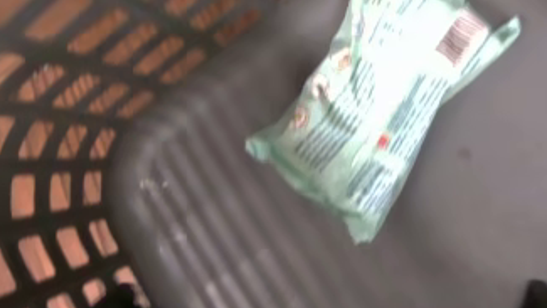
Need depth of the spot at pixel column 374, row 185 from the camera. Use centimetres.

About 25.9 cm from the camera.

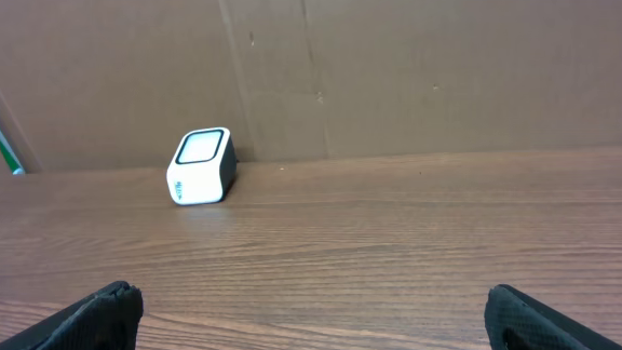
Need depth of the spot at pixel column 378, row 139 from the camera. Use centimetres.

About 62.0 cm from the camera.

